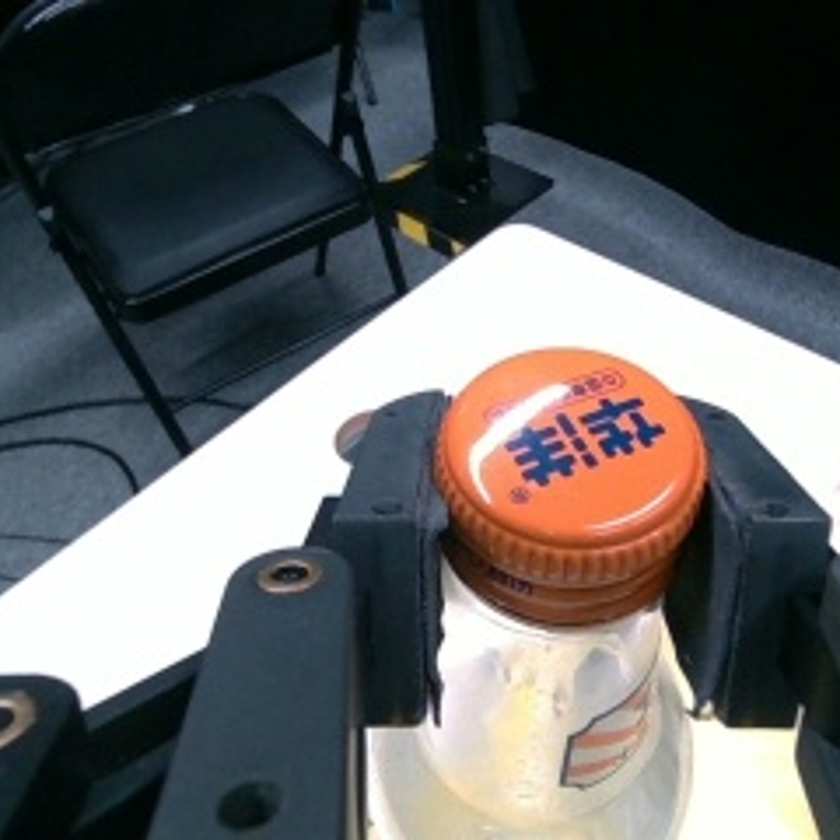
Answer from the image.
Q: Before I pick it up, is the orange cap wider than 70 millimeters?
A: No
